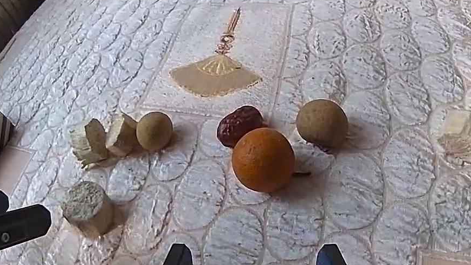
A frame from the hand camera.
[request] What depth would a depth sensor at the camera report for the small orange located at [262, 157]? (in centimetres) Reply in plain English.
[reply] The depth is 16.1 cm.
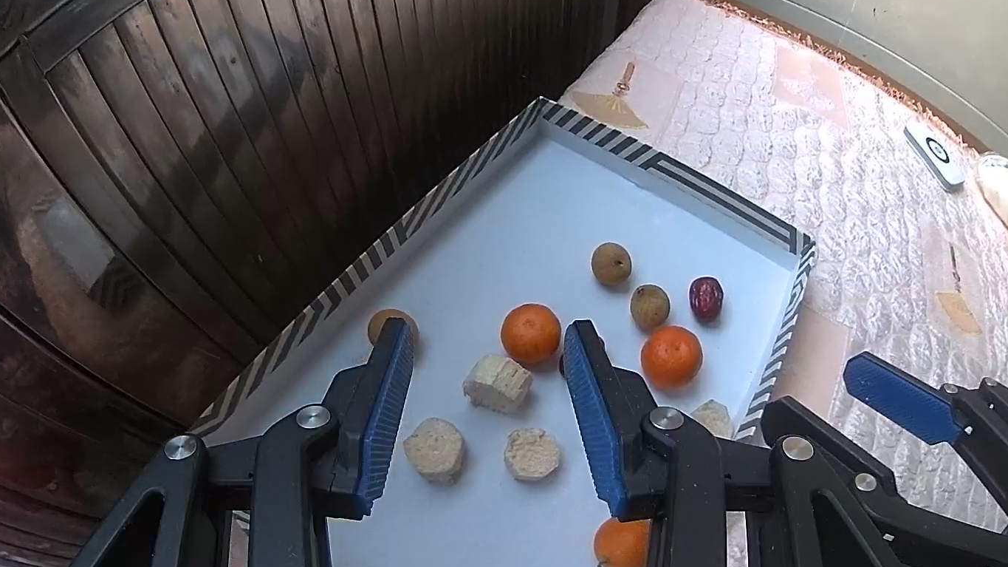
[request] What depth would a depth sensor at the camera report for the small orange located at [670, 357]? (in centimetres) Reply in plain English.
[reply] The depth is 21.2 cm.
